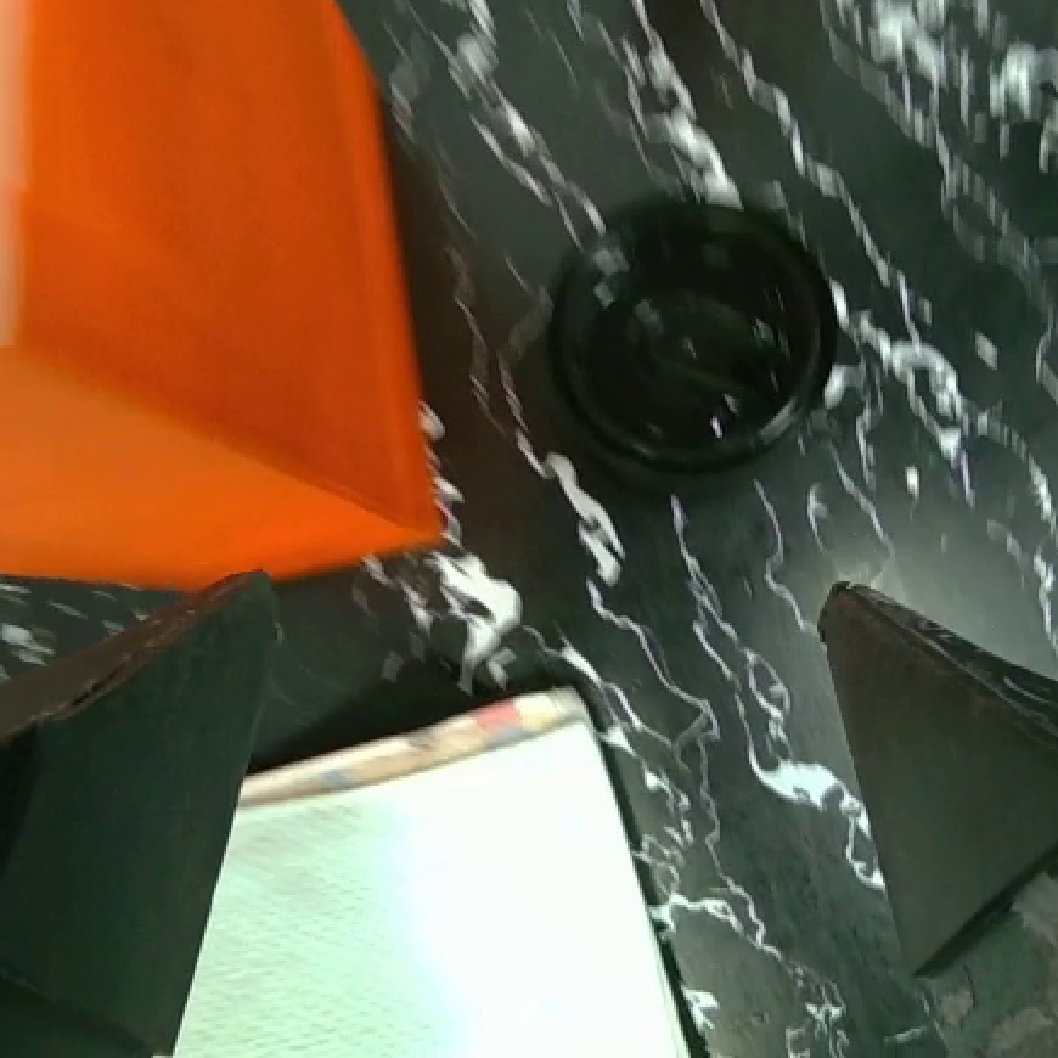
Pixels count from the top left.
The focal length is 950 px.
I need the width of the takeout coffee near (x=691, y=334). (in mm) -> 87 millimetres
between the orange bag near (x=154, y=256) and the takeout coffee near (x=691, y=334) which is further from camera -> the takeout coffee
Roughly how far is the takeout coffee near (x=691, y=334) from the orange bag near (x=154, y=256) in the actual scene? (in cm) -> 18.2 centimetres
